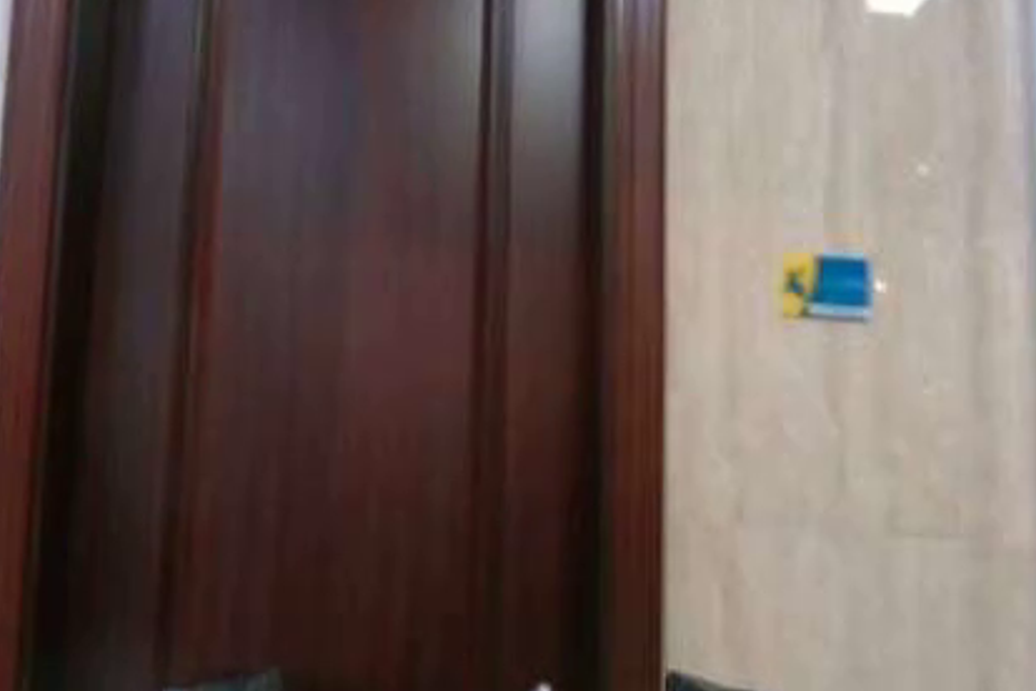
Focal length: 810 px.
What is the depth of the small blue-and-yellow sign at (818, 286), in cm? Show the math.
Real size: about 11.4 cm
Opposite edges: (782, 286), (872, 286)
Size in pixels = 872 - 782 = 90 px
Distance from the camera = focal length * real size / size in pixels = 810 * 11.4 / 90 = 102.6 cm
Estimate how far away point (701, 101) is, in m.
1.019
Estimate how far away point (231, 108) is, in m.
1.082
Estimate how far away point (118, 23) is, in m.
1.078
